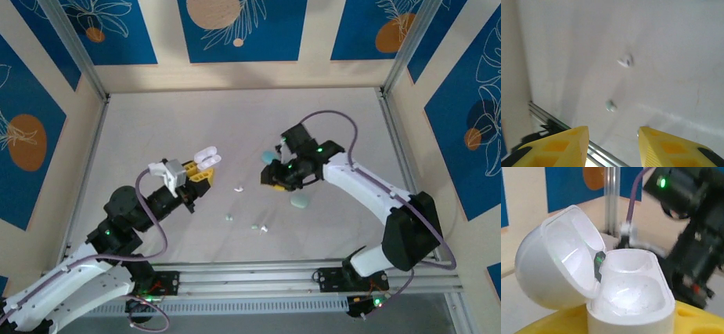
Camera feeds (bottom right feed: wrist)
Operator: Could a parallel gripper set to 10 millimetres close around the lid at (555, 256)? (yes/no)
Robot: No
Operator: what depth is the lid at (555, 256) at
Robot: Maybe 6.2 centimetres.
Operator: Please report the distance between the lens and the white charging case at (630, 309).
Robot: 6.2 centimetres, roughly.
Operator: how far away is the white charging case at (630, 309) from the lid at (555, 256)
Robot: Close to 2.1 centimetres.
